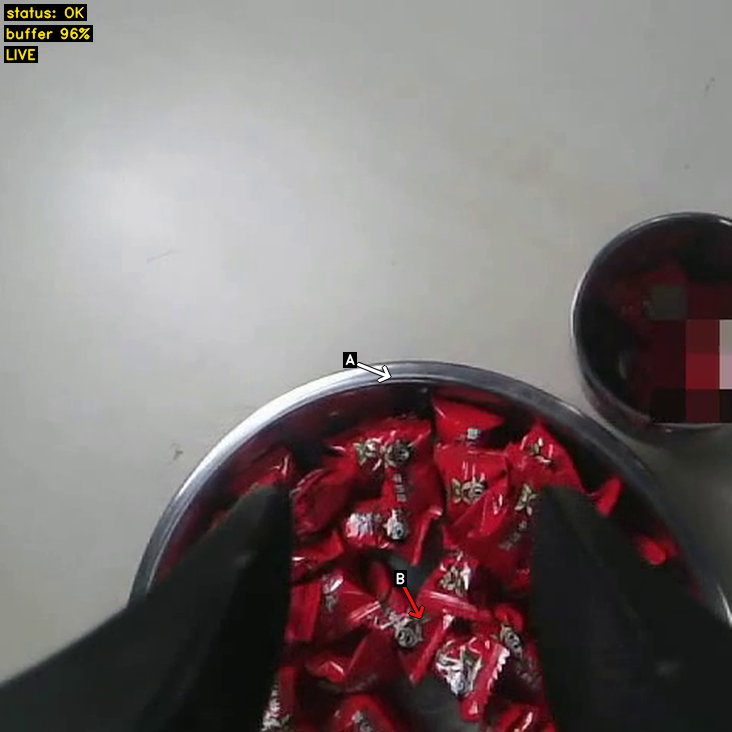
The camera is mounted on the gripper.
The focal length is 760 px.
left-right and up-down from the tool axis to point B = right 0 centimeters; down 13 centimeters
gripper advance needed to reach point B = 14 centimeters
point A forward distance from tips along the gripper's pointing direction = 17 centimeters
